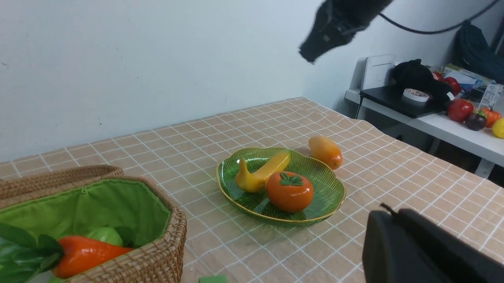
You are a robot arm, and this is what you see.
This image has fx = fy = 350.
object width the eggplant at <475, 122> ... 0.07 m
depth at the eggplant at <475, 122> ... 1.27 m
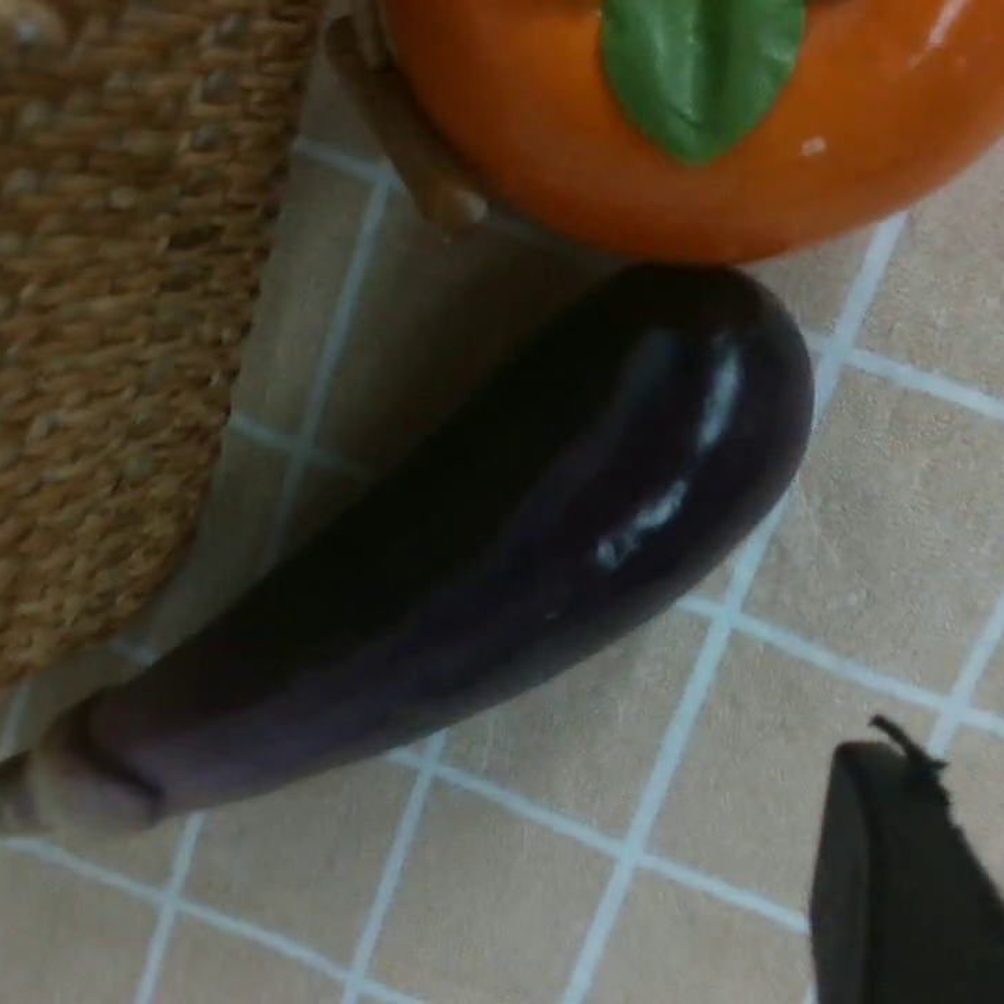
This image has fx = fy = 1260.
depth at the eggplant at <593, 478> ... 0.16 m
